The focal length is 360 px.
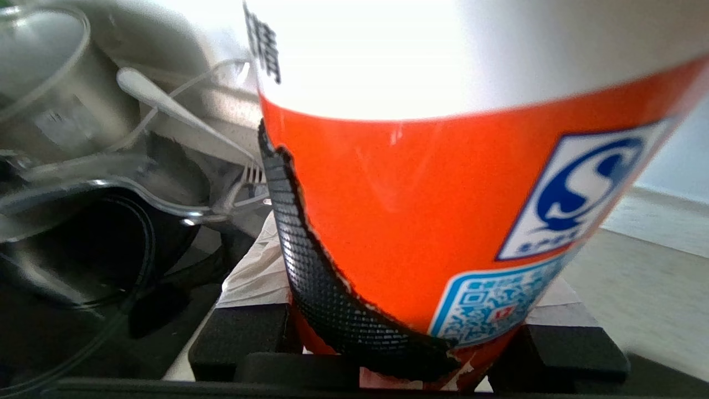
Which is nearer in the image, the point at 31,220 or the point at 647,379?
the point at 647,379

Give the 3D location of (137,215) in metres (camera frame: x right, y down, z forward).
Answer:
(-0.227, 0.012, 0.372)

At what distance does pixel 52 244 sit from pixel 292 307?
1.265ft

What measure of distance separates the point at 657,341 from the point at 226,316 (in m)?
0.302

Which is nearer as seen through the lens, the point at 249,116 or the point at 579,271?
the point at 579,271

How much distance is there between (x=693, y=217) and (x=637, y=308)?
82 millimetres

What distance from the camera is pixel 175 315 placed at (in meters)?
0.304

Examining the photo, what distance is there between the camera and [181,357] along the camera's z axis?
0.934 ft

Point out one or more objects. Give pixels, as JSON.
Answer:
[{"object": "orange-and-yellow bottle", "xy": [443, 194]}, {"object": "fork", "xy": [164, 101]}, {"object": "clear glass bowl", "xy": [83, 189]}]

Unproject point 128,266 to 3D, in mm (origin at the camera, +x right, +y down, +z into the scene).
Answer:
(-212, 58, 334)

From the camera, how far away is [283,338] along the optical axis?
80 millimetres

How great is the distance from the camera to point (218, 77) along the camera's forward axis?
0.386 m

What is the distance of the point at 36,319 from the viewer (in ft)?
0.996

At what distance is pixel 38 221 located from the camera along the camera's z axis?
343 mm

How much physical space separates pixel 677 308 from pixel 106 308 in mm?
455

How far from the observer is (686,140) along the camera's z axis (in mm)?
245

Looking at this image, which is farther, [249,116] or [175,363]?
[249,116]

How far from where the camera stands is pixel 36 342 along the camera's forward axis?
29.2 centimetres
